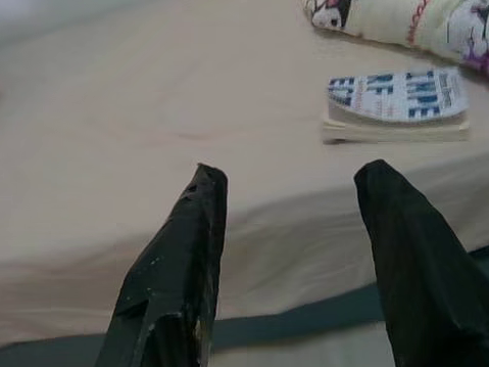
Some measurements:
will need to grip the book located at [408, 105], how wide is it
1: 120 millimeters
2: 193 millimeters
2: 193 millimeters
